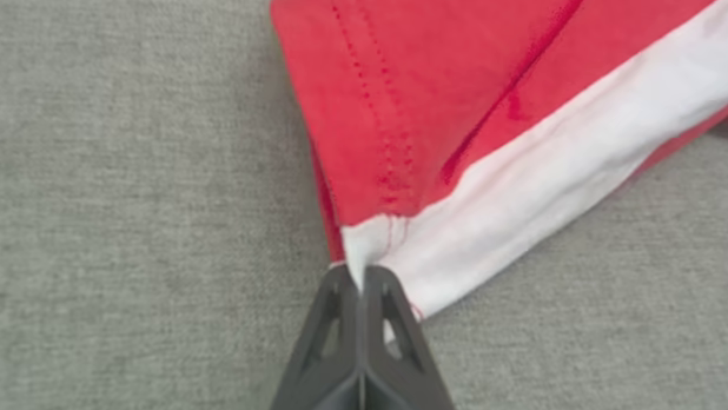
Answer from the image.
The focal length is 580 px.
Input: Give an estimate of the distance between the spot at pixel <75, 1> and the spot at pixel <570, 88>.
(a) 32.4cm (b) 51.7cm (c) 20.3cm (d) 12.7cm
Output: (d)
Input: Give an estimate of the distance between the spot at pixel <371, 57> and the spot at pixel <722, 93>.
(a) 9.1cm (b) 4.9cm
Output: (a)
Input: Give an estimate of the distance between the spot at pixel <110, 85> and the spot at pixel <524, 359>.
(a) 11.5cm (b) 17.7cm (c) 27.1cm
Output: (a)
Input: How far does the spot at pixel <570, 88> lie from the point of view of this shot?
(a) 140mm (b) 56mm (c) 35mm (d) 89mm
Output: (a)
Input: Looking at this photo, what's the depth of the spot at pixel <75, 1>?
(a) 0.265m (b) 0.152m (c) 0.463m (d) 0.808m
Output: (b)
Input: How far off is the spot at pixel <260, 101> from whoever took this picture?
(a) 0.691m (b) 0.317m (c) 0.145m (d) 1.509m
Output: (c)
